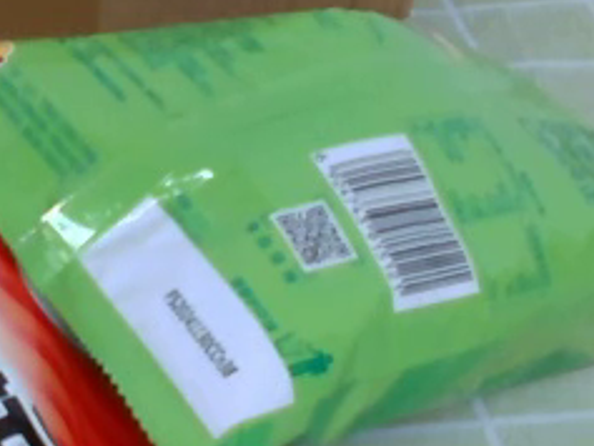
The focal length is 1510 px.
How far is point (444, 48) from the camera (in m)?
0.380
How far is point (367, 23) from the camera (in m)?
0.372
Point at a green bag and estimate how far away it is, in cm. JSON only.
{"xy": [334, 226], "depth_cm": 31.7}
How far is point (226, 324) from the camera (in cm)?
30.3
